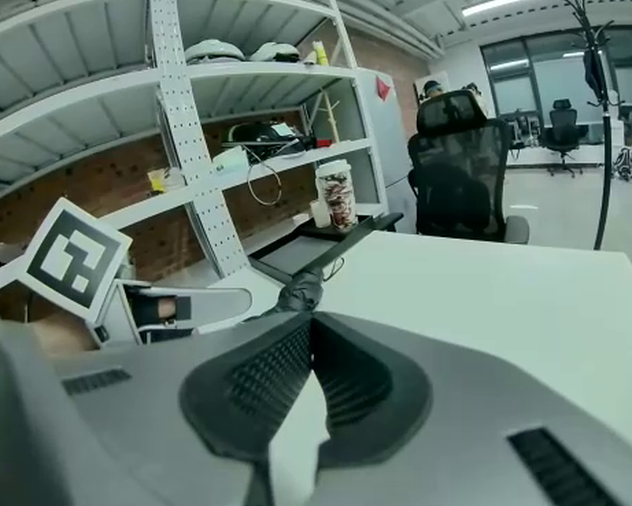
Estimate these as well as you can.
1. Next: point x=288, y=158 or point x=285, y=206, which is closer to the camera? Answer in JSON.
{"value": "point x=288, y=158"}
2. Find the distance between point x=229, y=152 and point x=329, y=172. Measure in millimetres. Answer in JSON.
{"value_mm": 476}
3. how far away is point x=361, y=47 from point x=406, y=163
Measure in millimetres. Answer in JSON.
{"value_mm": 1813}
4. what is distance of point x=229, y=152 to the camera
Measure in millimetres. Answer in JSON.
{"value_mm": 711}
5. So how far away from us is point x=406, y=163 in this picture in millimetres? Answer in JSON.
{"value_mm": 1457}
